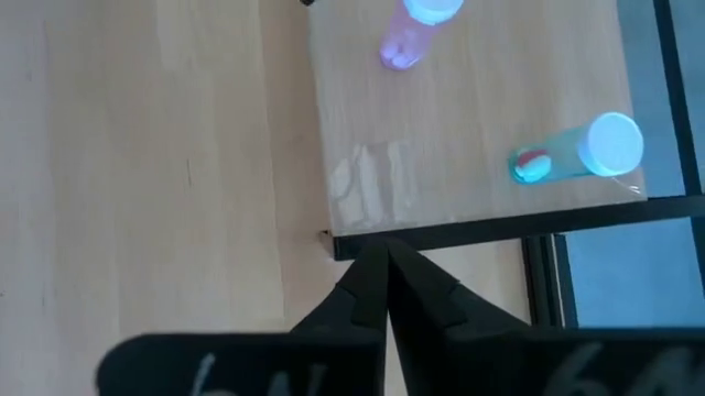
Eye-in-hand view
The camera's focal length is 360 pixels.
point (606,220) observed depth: 184 mm
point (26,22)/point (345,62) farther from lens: point (26,22)
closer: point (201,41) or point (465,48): point (465,48)
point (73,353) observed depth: 304 mm
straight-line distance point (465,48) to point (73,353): 395 mm
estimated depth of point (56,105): 317 mm
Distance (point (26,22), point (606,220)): 480 mm
